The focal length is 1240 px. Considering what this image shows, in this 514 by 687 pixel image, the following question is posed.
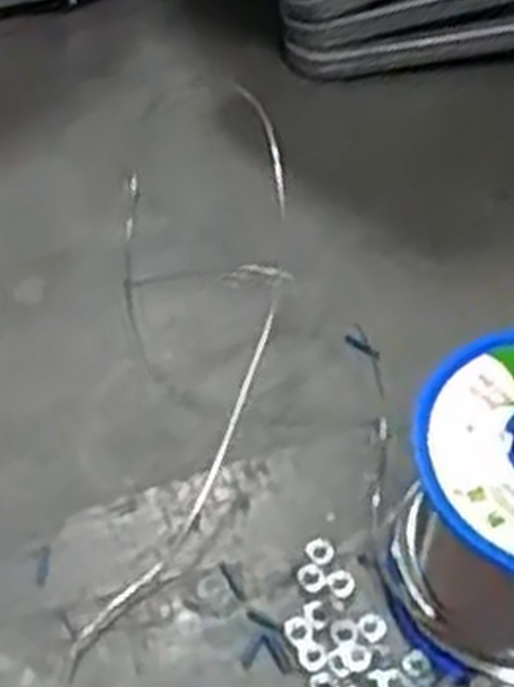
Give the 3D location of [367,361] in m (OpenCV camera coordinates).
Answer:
(0.034, 0.005, 0.385)

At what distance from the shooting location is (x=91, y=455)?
369 millimetres

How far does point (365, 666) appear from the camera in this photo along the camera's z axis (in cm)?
32.0

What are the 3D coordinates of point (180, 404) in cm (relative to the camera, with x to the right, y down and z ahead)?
(-2.2, 1.7, 37.1)

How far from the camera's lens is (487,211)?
0.445 metres

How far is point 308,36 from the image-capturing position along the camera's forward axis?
1.493 feet

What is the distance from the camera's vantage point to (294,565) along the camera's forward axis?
338 millimetres

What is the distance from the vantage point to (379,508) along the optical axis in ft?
1.144

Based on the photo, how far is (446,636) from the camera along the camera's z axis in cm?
32.3

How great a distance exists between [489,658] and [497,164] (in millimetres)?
204

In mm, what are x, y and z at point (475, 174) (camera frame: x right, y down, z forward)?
(82, -63, 461)

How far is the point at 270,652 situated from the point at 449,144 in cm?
22.1

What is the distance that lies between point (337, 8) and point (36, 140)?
120 millimetres

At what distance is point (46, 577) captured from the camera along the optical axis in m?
0.337

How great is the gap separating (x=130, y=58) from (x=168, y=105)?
0.122 ft

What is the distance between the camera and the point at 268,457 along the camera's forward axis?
36.2cm
